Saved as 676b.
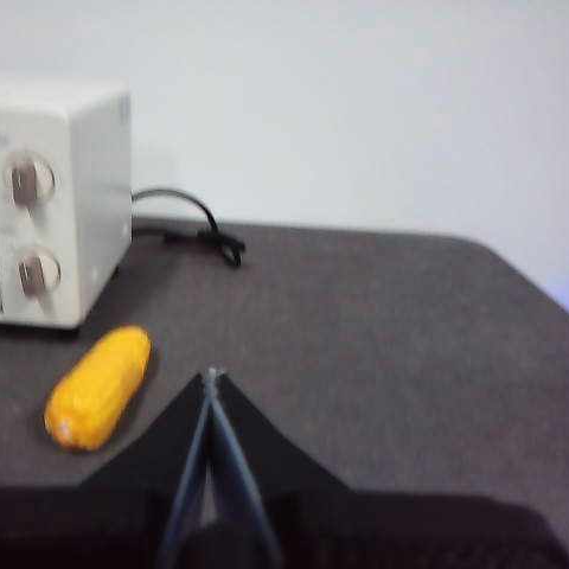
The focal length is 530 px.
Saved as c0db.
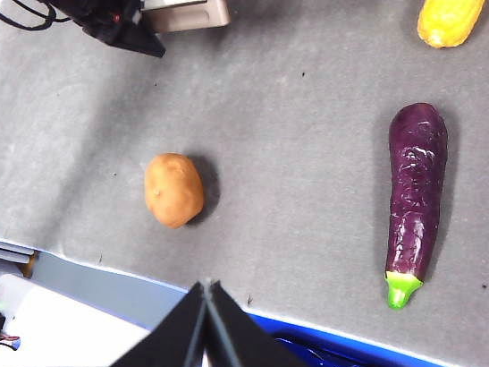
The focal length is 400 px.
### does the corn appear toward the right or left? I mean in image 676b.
left

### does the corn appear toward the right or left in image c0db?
right

